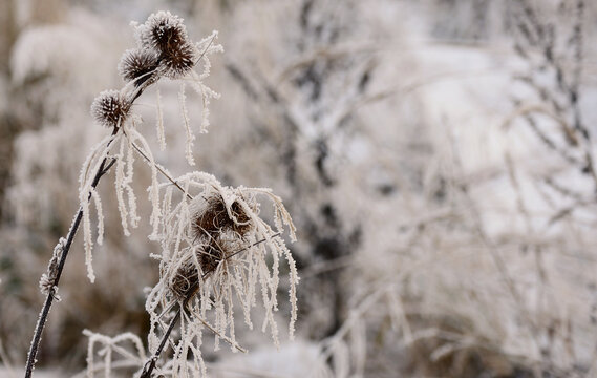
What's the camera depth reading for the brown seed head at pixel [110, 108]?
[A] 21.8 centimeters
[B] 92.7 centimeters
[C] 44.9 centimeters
[C] 44.9 centimeters
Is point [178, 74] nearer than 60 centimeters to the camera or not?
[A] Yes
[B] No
[A] Yes
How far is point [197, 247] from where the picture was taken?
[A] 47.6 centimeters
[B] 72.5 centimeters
[A] 47.6 centimeters
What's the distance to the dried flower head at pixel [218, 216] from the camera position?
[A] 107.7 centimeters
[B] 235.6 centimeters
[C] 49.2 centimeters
[C] 49.2 centimeters
